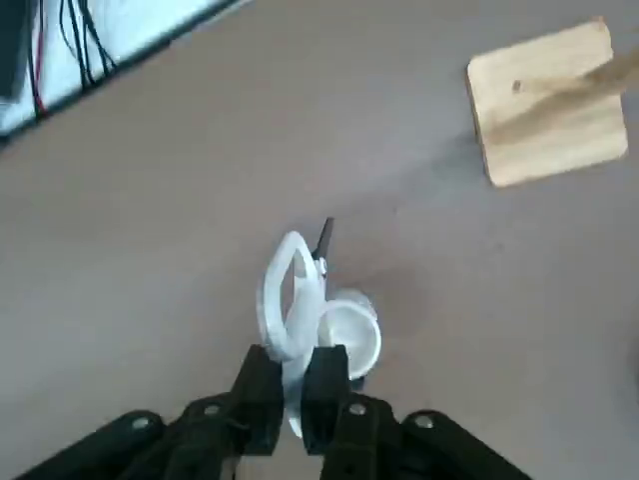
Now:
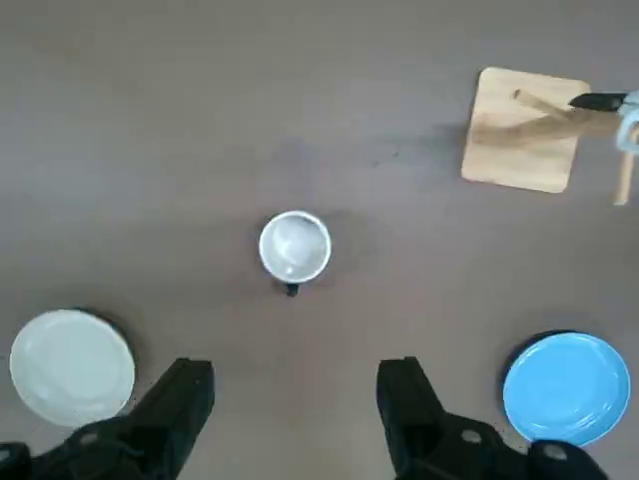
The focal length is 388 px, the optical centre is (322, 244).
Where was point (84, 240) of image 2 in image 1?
[144, 392]
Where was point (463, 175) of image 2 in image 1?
[495, 183]
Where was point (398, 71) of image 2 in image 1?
[378, 106]
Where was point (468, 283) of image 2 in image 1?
[554, 297]
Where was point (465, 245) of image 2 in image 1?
[532, 256]
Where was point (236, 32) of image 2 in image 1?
[204, 141]
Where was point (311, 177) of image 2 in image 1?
[332, 250]
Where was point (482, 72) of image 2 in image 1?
[468, 66]
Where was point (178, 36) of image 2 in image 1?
[155, 169]
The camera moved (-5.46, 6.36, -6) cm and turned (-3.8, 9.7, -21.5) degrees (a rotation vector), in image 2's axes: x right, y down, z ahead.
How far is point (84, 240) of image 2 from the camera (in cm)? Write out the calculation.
Same point in image 1: (144, 392)
Lens distortion: small
Corrected for the turn = (144, 392) rotated by (3.8, -9.7, 21.5) degrees = (19, 284)
Parallax in x = 19 - 84 = -65 px
Pixels from centre = 19 - 322 = -303 px
Depth = (focal length * move right - pixels from centre * move ahead) / parallax = (388 * (-5.46) - (-303) * (-6)) / (-65) = (-2118.48 - 1818) / (-65) = -3936.48 / (-65) = 60.6 cm
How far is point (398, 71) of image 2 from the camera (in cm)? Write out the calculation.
Same point in image 1: (378, 106)
Lens distortion: small
Corrected for the turn = (378, 106) rotated by (3.8, -9.7, 21.5) degrees = (365, 98)
Parallax in x = 365 - 398 = -33 px
Pixels from centre = 365 - 322 = 43 px
Depth = (focal length * move right - pixels from centre * move ahead) / parallax = (388 * (-5.46) - 43 * (-6)) / (-33) = (-2118.48 - (-258)) / (-33) = -1860.48 / (-33) = 56.4 cm
